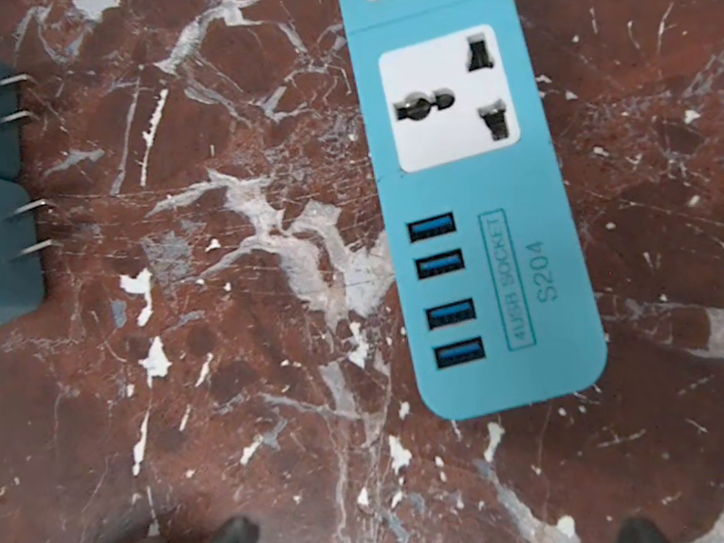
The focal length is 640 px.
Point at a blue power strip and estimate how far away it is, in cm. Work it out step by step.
Position in the image: (499, 309)
Edge pixels: (369, 142), (539, 101)
Apparent size = √((539 − 369)² + (142 − 101)²) = 175 px
True size ≈ 4.8 cm
Depth = focal length × true size ÷ apparent size = 640 × 4.8 ÷ 175 = 17.6 cm
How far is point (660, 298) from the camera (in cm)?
19.1
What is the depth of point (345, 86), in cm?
21.7
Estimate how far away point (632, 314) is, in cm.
19.1
